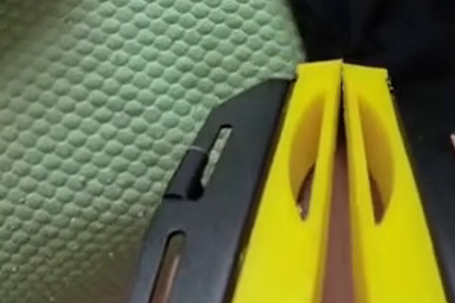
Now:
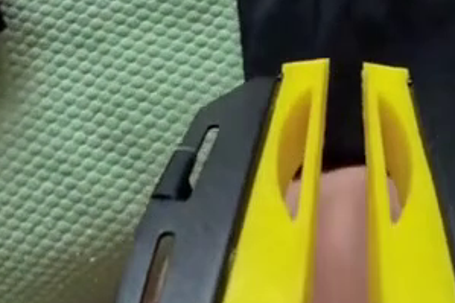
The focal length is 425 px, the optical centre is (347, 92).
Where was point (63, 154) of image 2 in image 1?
[127, 82]
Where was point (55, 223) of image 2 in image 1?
[112, 167]
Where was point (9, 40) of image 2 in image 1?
out of view
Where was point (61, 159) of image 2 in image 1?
[125, 88]
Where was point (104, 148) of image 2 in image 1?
[180, 77]
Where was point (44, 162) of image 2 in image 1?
[103, 91]
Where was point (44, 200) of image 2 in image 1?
[100, 139]
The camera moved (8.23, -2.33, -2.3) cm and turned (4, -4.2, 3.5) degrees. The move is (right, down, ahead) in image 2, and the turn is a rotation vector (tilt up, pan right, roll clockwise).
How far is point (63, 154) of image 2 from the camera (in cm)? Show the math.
In image 1: (127, 82)
Lens distortion: too large to triangulate
Estimated depth ≈ 23.3 cm
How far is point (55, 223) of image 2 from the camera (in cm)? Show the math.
In image 1: (112, 167)
Lens distortion: too large to triangulate
Estimated depth ≈ 22.7 cm
